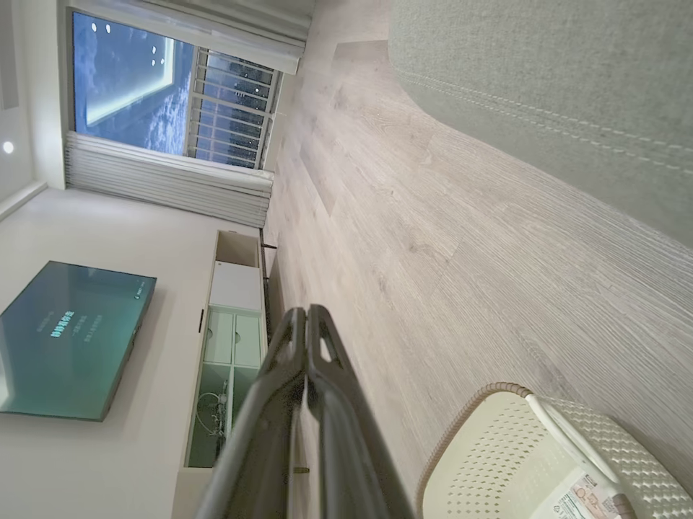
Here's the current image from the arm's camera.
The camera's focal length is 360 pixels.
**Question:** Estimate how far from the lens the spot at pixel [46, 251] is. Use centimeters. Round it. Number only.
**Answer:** 240

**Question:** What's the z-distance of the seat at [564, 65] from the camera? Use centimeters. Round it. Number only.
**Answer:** 23

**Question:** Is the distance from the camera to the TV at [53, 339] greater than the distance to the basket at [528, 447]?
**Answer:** yes

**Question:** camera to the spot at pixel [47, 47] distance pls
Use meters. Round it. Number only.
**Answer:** 2.69

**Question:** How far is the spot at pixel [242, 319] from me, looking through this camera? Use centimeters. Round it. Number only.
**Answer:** 193

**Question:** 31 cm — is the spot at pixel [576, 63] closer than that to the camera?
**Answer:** yes

